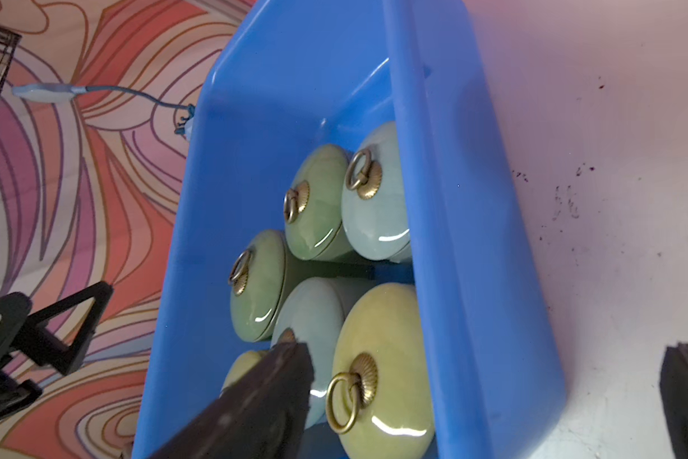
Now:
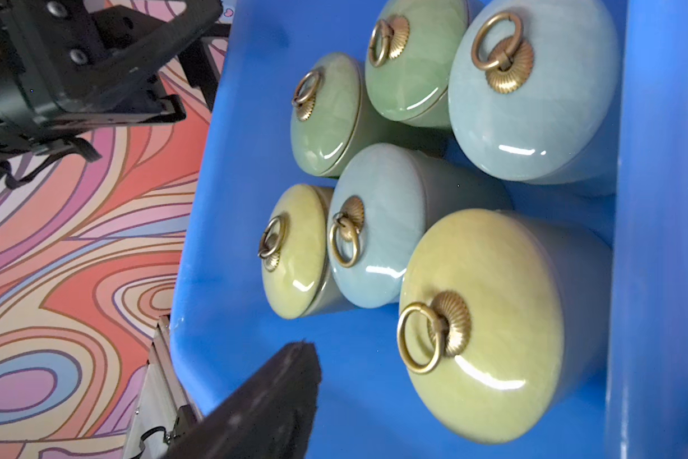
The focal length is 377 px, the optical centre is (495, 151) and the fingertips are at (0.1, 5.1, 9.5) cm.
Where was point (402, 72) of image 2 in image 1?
[309, 217]
